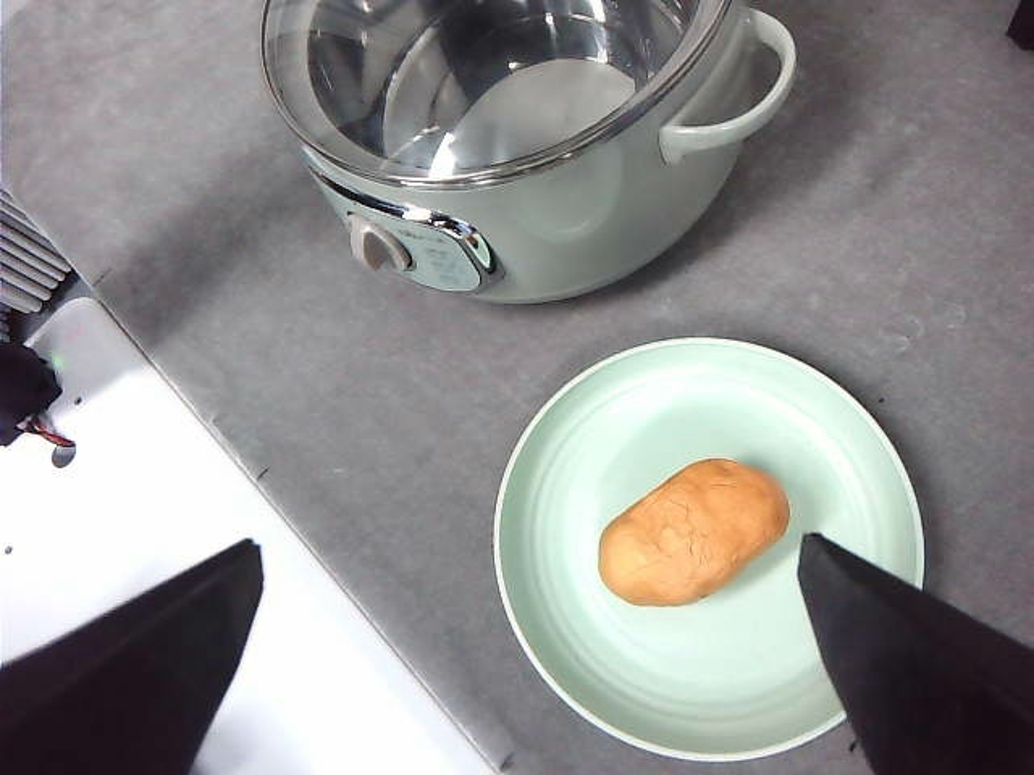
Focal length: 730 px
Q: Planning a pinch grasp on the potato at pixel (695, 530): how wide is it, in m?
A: 0.050
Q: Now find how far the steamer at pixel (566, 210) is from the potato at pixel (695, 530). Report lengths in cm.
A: 15.8
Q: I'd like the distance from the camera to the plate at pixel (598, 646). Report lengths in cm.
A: 36.5
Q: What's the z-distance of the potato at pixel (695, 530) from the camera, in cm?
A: 32.5
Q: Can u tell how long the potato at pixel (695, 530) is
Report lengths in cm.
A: 9.1
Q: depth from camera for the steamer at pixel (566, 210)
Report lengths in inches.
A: 13.4
